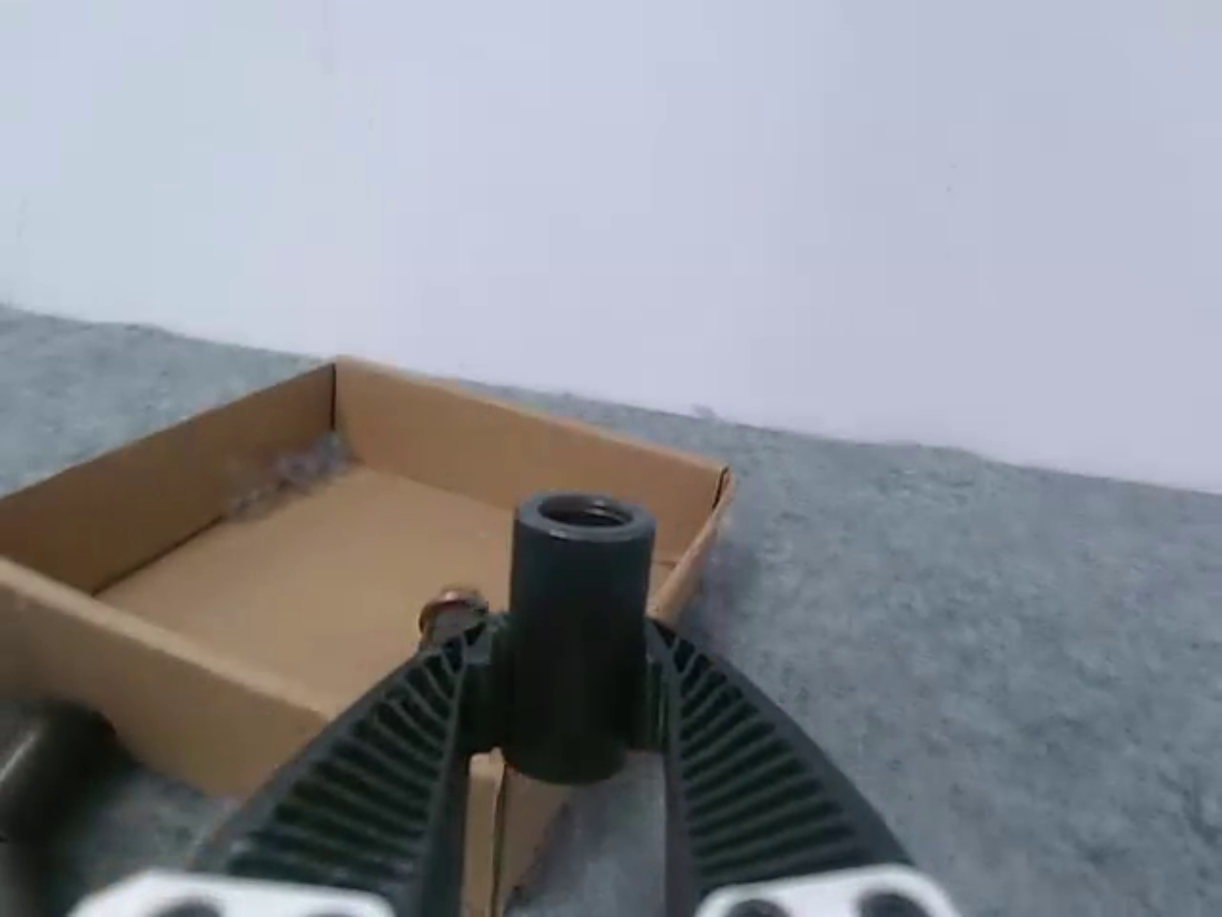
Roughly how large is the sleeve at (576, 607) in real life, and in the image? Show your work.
Physical size ≈ 4.0 cm
Edges: (564, 782), (585, 493)
Size in the image = √((585 - 564)² + (782 - 493)²) = 290 px
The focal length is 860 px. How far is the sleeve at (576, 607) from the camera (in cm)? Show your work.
Distance = focal length × physical size / size in the image = 860 × 4.0 / 290 = 11.9 cm
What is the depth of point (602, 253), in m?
0.44
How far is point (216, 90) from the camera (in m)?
0.43
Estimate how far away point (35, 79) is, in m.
0.44
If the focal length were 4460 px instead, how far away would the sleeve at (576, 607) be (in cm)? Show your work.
Distance = focal length × physical size / size in the image = 4460 × 4.0 / 290 = 61.5 cm
